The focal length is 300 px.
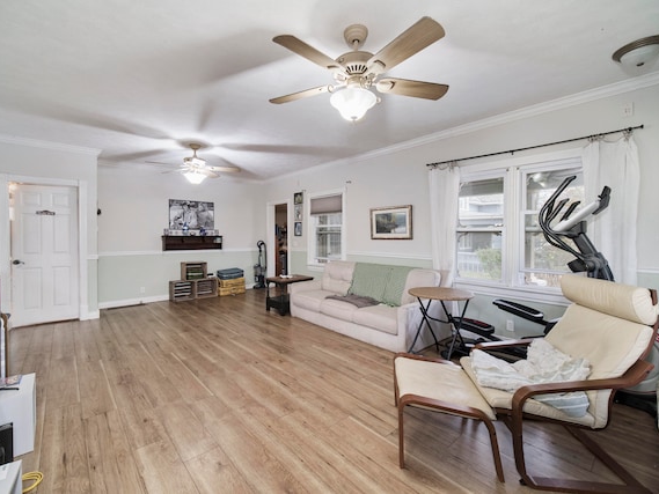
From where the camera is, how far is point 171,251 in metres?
6.10

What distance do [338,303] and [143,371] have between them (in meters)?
2.29

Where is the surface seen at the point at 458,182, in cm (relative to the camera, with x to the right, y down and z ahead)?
(158, -80, 379)

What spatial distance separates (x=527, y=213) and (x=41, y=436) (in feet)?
15.1

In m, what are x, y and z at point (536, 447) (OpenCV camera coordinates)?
(1.30, 1.26, 1.95)

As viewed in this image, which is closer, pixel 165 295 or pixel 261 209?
pixel 165 295

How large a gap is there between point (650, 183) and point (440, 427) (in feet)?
8.93

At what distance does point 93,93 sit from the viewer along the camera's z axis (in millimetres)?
2720

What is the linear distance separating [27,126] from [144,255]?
275 centimetres

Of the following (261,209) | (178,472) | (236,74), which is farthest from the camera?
(261,209)

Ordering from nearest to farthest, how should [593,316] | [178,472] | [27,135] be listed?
[178,472] < [593,316] < [27,135]

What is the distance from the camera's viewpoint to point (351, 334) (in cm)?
383

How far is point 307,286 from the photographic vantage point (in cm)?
491

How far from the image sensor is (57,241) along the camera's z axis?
4.40 meters

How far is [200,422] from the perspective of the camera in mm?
2112

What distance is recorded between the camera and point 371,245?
496 cm

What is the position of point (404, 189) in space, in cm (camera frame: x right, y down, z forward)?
(109, -84, 443)

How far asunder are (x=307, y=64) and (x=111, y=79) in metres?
1.66

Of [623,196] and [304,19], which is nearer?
[304,19]

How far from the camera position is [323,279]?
16.7 feet

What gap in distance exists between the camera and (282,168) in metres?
5.90

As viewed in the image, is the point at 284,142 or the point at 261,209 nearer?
the point at 284,142

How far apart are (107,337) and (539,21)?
5.24m
